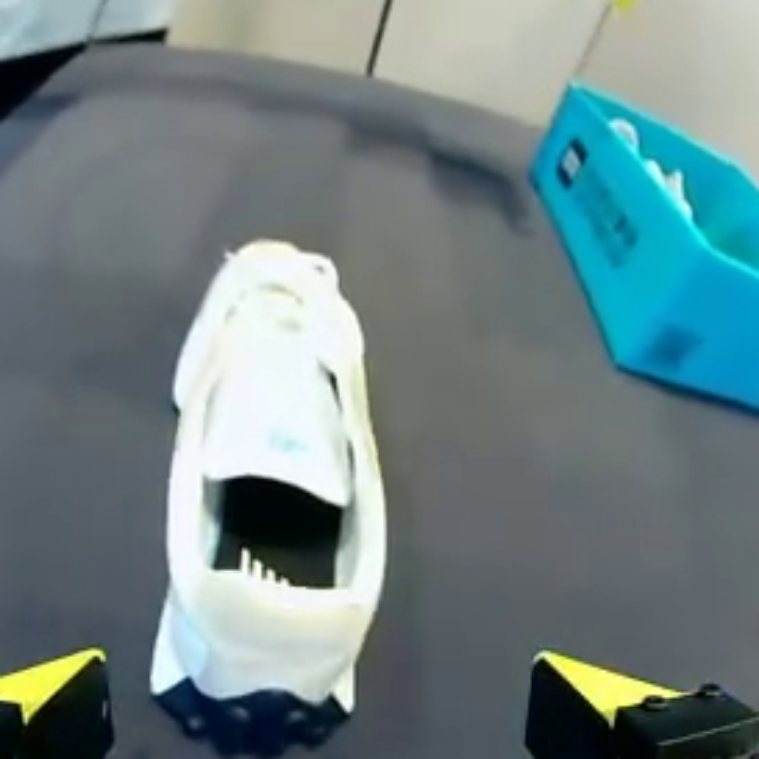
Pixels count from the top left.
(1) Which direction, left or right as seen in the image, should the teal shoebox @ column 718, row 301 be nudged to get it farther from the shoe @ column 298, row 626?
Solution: right
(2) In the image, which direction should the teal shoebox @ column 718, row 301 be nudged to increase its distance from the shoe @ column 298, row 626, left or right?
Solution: right
